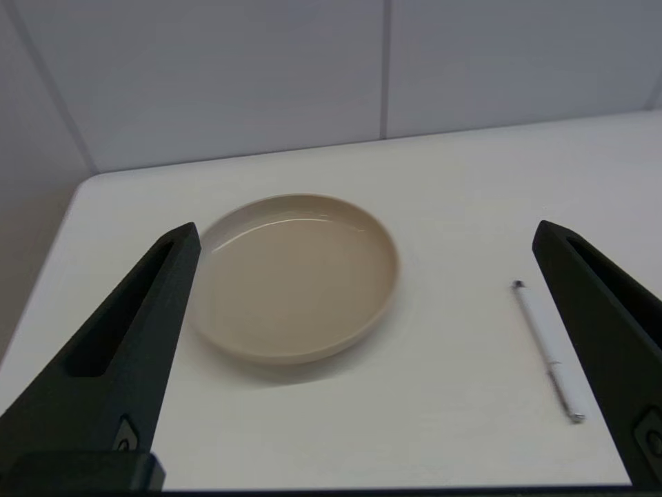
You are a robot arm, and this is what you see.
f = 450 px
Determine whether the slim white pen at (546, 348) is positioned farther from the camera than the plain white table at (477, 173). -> no
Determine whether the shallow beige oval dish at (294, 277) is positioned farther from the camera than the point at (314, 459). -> yes
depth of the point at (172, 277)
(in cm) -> 10.0
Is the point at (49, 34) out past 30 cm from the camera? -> yes
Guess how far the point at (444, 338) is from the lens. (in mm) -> 398
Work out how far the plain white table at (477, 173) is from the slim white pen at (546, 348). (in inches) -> 10.5
